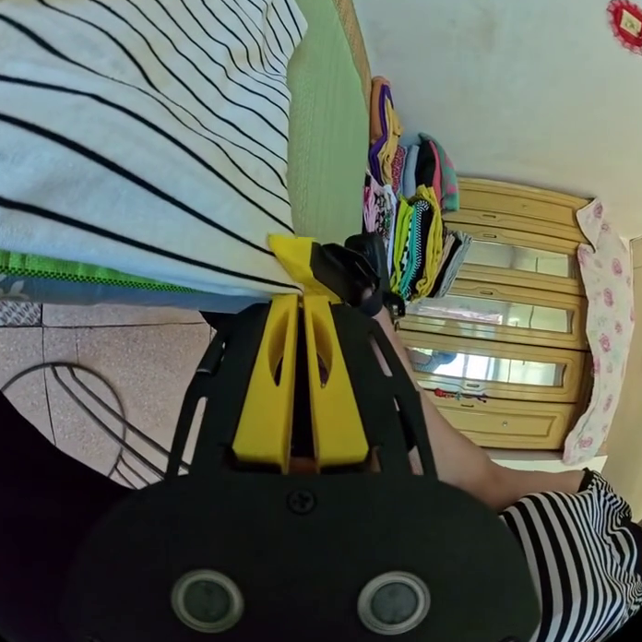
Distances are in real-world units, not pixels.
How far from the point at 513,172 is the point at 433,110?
886 millimetres

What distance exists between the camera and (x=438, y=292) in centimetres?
139.4

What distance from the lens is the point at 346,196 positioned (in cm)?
64.6

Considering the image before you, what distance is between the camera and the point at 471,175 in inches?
64.11

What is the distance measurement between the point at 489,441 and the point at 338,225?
2.018 metres

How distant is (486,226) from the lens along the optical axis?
1.612m

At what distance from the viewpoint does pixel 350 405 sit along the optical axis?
0.076 meters

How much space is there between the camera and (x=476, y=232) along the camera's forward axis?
1.636 meters

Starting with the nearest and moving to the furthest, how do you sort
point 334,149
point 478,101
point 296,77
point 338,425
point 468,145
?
point 338,425, point 296,77, point 334,149, point 478,101, point 468,145

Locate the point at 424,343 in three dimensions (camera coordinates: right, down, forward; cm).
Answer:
(74.5, 16.5, 179.6)

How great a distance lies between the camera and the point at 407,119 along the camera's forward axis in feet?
3.866

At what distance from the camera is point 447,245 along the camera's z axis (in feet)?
4.500

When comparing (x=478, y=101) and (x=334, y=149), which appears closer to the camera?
(x=334, y=149)

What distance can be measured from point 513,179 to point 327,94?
1950mm

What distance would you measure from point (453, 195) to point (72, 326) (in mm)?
1855

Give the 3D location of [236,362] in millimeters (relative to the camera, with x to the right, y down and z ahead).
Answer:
(-28, 14, 85)

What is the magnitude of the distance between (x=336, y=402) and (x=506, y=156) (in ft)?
6.732

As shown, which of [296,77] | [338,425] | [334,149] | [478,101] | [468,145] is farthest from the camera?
[468,145]

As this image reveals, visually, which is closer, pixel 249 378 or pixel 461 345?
pixel 249 378

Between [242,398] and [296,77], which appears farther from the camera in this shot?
[296,77]

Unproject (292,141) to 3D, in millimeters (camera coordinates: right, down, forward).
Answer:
(-36, -251, 312)

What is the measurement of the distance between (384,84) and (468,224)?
3.761 ft

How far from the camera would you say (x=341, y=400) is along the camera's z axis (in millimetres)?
77
